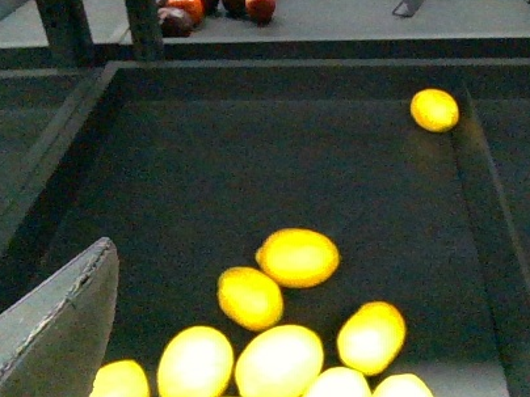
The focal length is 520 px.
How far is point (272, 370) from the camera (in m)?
0.47
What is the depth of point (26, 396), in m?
0.07
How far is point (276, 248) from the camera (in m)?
0.61
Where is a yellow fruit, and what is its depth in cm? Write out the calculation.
Pixel: (371, 337)
Endpoints: (346, 365), (398, 312)
Size in the image = √((398 - 346)² + (365 - 312)²) = 74 px
Physical size ≈ 7.7 cm
Depth = focal length × physical size / size in the image = 520 × 7.7 / 74 = 54.1 cm
